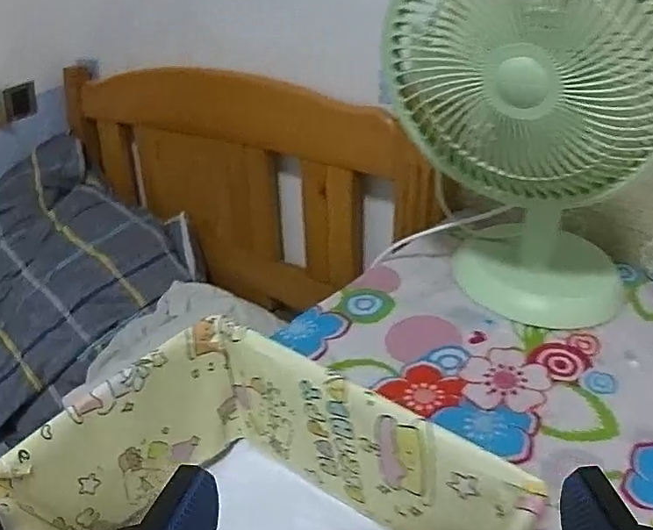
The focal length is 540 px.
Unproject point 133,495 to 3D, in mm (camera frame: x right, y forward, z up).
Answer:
(-109, 263, -122)

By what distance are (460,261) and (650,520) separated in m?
0.30

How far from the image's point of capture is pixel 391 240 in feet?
2.44

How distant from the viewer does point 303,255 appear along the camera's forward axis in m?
0.87

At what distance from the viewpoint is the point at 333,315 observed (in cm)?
46.2

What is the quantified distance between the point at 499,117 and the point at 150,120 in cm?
79.2

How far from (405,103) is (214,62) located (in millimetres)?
550

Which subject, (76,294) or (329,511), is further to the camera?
(76,294)

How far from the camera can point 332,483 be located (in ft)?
0.89

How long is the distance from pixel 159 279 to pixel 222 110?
292 mm

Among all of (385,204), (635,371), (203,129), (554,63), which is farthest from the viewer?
(203,129)

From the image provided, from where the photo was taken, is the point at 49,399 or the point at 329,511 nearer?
the point at 329,511

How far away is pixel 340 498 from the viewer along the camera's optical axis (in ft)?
0.90

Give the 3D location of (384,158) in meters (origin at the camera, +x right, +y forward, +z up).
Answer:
(0.070, 0.659, 0.133)

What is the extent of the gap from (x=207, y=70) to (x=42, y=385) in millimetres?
552

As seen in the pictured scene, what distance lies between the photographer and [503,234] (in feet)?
1.77

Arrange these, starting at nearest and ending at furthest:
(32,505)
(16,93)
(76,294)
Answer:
(32,505) < (76,294) < (16,93)

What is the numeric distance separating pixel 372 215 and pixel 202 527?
0.66 m

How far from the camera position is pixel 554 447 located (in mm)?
322

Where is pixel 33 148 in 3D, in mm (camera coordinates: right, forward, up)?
(-697, 1132, 291)

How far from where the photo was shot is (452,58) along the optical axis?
0.34 metres

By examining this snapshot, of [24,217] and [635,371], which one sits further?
[24,217]

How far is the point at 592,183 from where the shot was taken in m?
0.35
